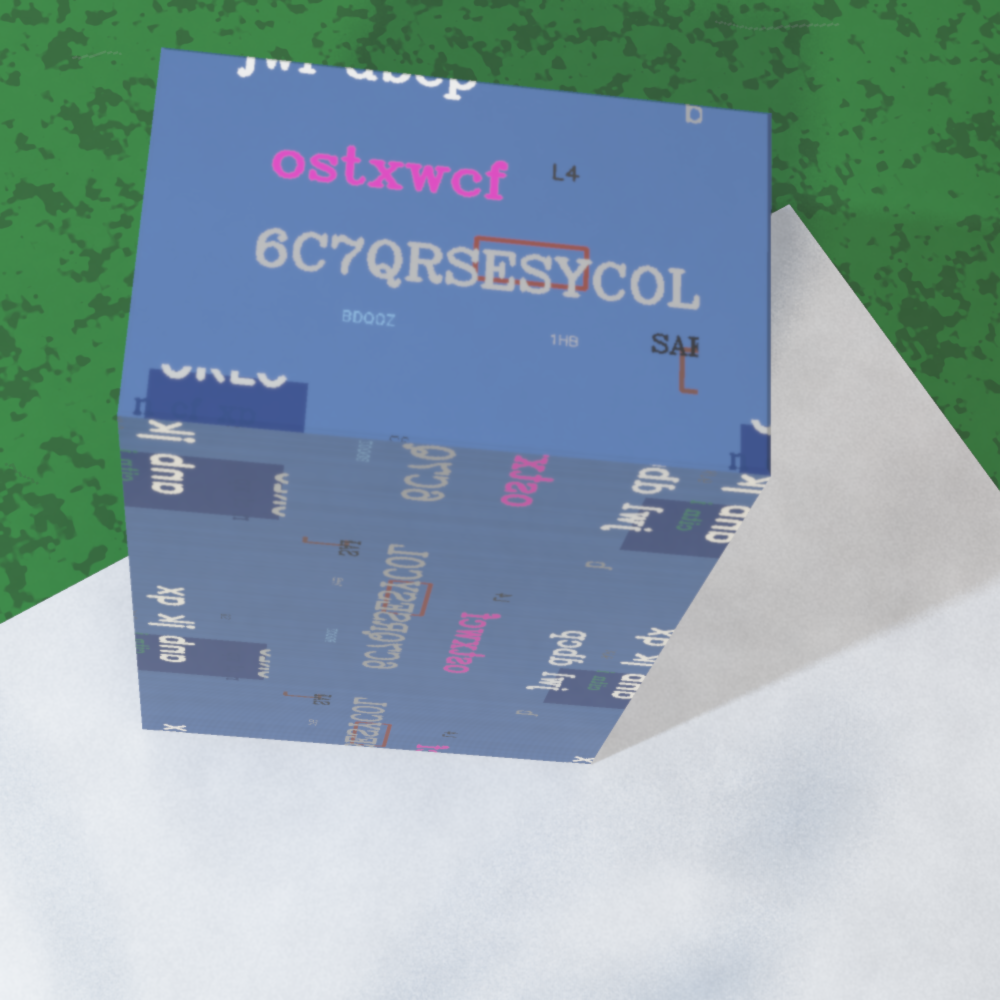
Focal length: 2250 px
* **distance from the box at (x=433, y=400) to point (x=309, y=200) (centimeters):** 4
* **distance from point (x=302, y=478) to point (x=576, y=38) (centimeters):** 24
* **distance from point (x=732, y=453) to point (x=139, y=495) (centimeters):** 9
* **distance from point (x=359, y=641) to point (x=706, y=597) (centimeters):** 11
* **farther object (the box at (x=433, y=400) | point (x=576, y=38)):** point (x=576, y=38)
* **more remote of point (x=359, y=641) and point (x=309, y=200):** point (x=359, y=641)
